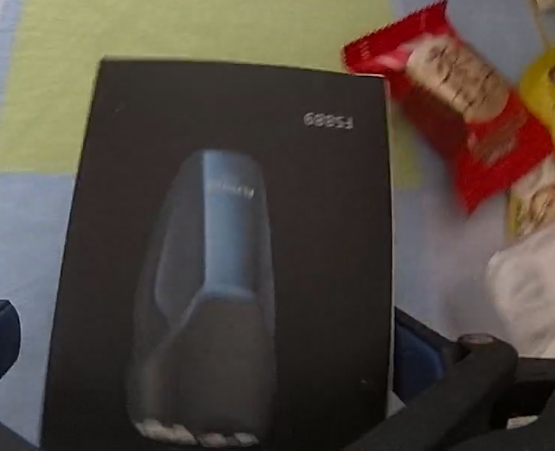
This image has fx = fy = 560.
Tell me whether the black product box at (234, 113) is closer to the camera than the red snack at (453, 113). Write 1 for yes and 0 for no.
1

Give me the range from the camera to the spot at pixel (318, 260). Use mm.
About 130 mm

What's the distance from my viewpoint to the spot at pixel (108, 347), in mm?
About 118 mm

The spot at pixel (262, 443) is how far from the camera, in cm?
About 11.6 cm

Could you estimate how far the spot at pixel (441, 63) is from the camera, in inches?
About 7.0 in

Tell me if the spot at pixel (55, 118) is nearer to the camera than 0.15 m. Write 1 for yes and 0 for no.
0

